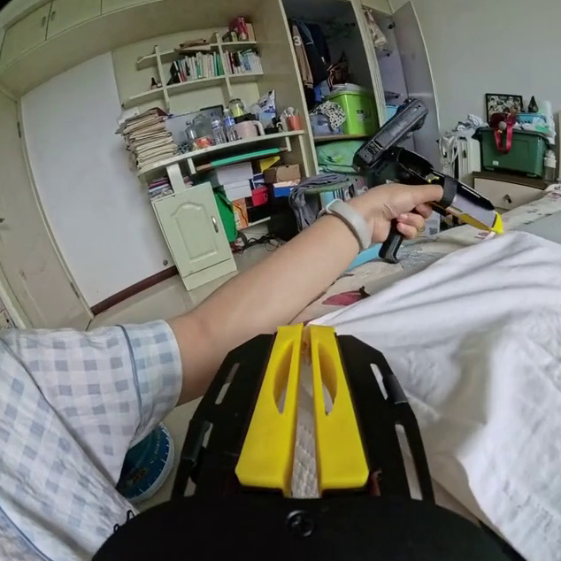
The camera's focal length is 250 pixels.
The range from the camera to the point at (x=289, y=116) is 185 centimetres.
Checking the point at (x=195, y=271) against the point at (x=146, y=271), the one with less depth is the point at (x=195, y=271).
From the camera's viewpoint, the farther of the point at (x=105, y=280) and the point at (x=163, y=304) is the point at (x=105, y=280).
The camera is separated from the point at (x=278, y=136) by 185 centimetres.
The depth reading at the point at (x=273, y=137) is 185 centimetres.
